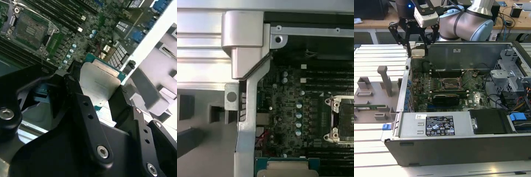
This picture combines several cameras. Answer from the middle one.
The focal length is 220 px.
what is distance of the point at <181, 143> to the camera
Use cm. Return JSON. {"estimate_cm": 27.1}
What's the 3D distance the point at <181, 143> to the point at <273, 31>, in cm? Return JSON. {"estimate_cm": 18.2}
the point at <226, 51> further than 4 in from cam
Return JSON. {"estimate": true}
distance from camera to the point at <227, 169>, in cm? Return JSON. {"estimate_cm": 34.2}
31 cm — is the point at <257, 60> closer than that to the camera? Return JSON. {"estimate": true}
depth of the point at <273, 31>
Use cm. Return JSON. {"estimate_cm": 18.9}
